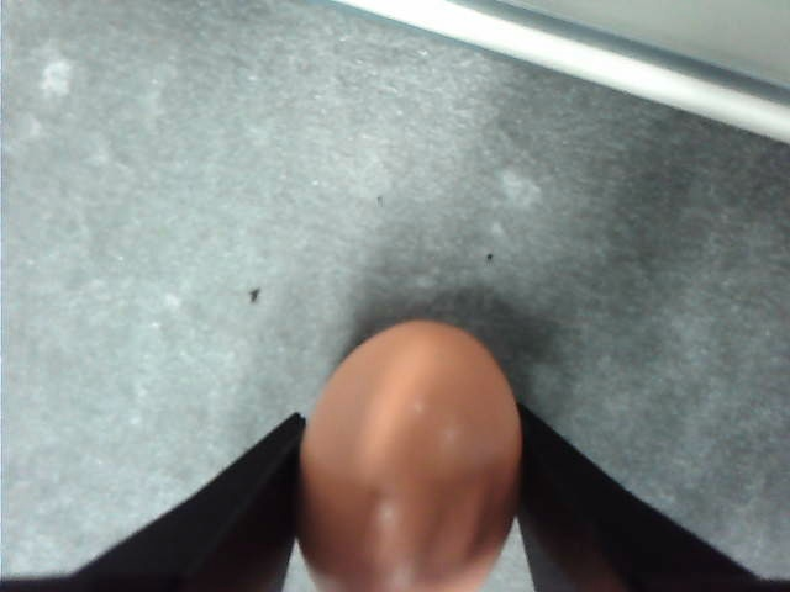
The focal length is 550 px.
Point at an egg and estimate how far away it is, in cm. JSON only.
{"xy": [410, 455], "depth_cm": 8.5}
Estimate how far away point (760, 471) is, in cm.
11.8
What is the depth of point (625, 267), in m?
0.123
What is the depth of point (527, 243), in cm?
12.5
